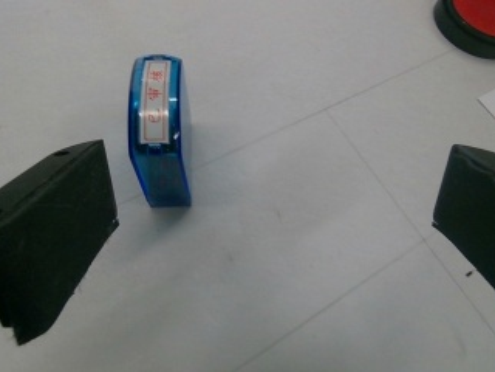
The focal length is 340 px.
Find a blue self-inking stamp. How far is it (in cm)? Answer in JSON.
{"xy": [160, 124], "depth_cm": 12.0}
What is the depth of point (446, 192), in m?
0.09
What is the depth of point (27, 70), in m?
0.18
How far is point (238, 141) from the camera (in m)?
0.18
